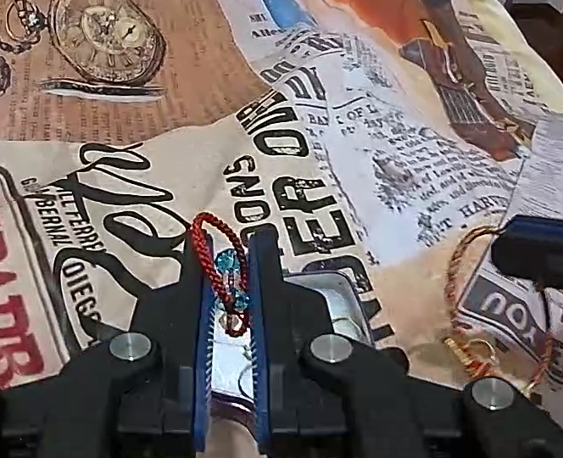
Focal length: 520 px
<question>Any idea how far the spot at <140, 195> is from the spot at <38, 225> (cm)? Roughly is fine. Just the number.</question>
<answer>8</answer>
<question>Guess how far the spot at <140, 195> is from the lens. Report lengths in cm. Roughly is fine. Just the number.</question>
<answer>35</answer>
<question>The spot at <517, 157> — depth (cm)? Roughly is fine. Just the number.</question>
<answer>41</answer>
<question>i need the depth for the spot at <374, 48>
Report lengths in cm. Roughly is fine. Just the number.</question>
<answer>50</answer>
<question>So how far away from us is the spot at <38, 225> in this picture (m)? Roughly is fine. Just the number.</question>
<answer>0.29</answer>
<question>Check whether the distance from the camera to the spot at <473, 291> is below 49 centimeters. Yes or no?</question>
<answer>Yes.</answer>
